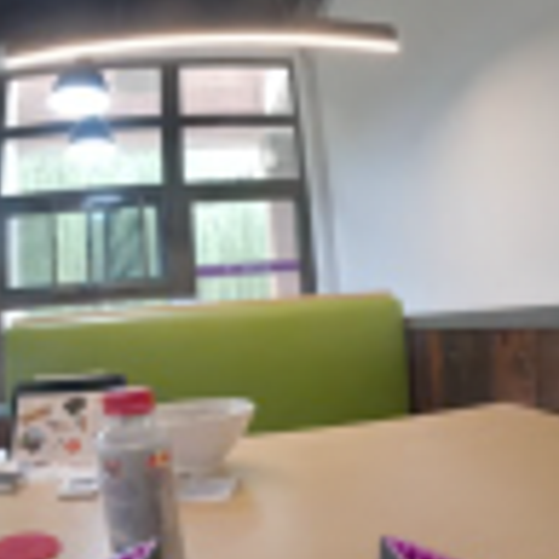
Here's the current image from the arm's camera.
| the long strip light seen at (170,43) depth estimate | 131 cm |
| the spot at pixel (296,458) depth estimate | 78 cm |
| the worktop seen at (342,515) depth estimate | 51 cm |
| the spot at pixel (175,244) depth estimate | 330 cm |
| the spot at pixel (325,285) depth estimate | 334 cm |
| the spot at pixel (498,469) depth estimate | 60 cm |
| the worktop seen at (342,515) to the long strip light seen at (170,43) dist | 130 cm |
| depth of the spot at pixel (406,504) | 53 cm |
